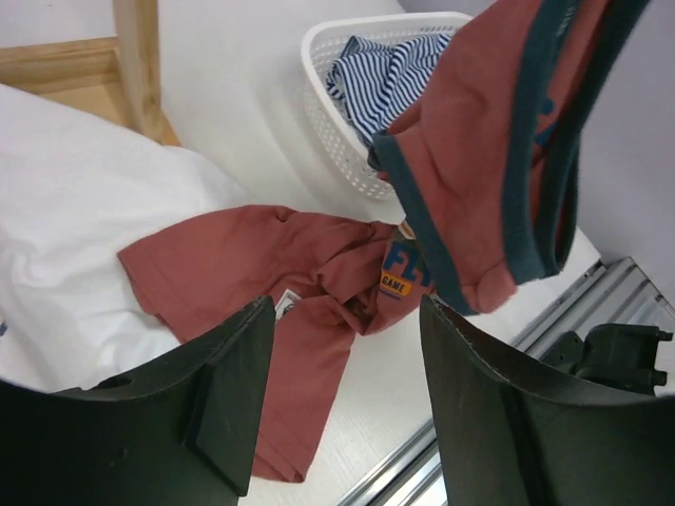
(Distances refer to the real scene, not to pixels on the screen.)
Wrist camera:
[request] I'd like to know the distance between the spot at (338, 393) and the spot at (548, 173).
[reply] 28.9 cm
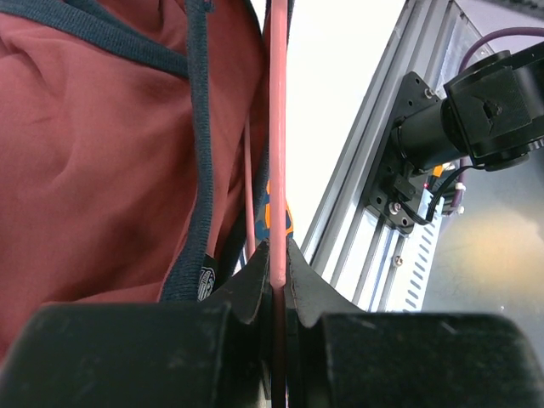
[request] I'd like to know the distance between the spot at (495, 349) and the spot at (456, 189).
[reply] 43.4 cm
